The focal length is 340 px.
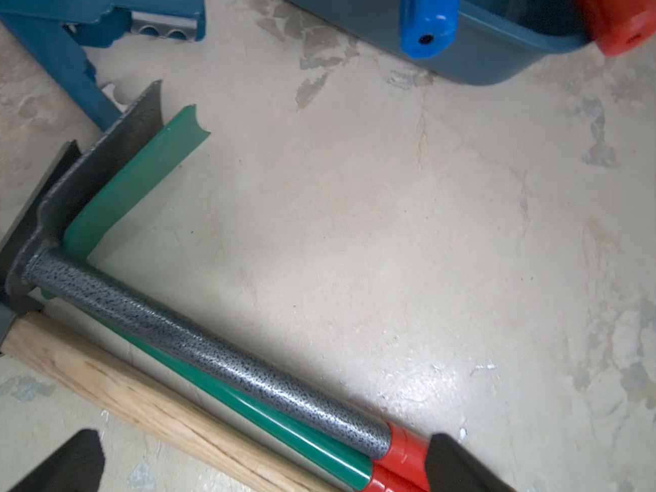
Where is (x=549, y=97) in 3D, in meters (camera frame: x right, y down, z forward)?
(0.176, -0.113, 0.318)

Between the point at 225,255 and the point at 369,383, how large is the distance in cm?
13.4

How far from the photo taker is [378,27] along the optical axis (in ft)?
0.83

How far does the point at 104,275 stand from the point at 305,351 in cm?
13.8

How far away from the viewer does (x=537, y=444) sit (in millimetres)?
277

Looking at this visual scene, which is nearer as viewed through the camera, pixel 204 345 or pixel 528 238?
pixel 204 345

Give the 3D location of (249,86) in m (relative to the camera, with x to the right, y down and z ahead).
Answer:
(-0.060, -0.110, 0.248)

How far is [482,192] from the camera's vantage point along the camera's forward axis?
0.955ft

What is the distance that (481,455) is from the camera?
264mm

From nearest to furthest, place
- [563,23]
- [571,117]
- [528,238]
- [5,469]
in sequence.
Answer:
[5,469] → [563,23] → [528,238] → [571,117]

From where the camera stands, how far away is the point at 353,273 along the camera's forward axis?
25.4 centimetres

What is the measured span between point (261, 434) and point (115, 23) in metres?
0.28

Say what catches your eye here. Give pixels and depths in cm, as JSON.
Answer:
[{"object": "green hoe", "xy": [135, 173], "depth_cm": 17.5}, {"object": "small hoe", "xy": [207, 351], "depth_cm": 17.8}]

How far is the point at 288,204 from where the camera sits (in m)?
0.25

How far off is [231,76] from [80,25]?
0.10m

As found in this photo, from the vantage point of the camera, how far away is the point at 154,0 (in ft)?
0.69

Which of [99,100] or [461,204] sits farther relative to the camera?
[461,204]

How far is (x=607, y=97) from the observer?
1.095 feet
